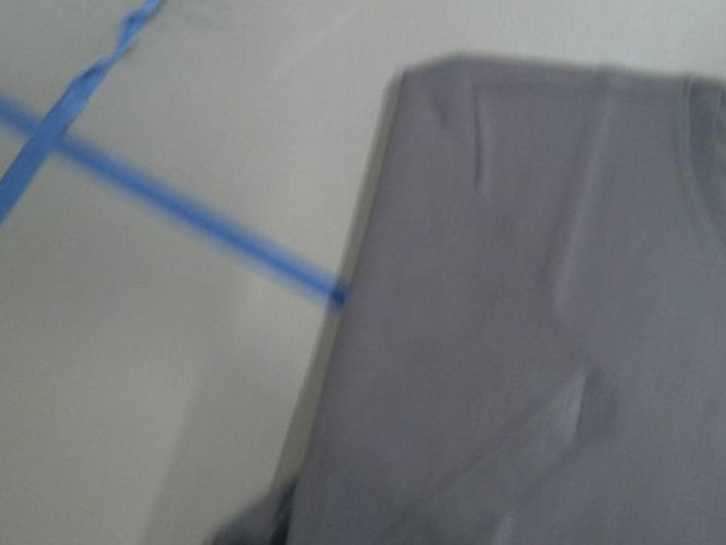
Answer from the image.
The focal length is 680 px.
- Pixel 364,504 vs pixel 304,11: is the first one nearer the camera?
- Yes
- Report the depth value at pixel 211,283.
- 28.0 centimetres
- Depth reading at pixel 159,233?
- 27.9 centimetres
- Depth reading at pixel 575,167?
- 34.3 centimetres
